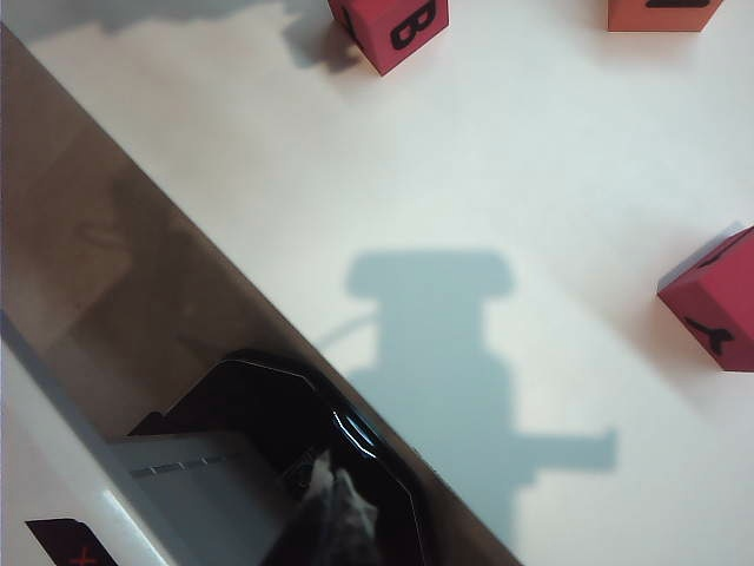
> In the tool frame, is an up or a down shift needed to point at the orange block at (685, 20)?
up
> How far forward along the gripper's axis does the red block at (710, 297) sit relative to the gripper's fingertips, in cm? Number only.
13.7
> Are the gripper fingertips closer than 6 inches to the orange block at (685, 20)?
no
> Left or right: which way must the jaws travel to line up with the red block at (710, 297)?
right
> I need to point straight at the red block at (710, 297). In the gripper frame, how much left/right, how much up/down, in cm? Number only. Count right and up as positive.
(14.8, -4.7)
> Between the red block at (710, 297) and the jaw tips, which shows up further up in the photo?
the red block at (710, 297)
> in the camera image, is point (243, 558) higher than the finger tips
no
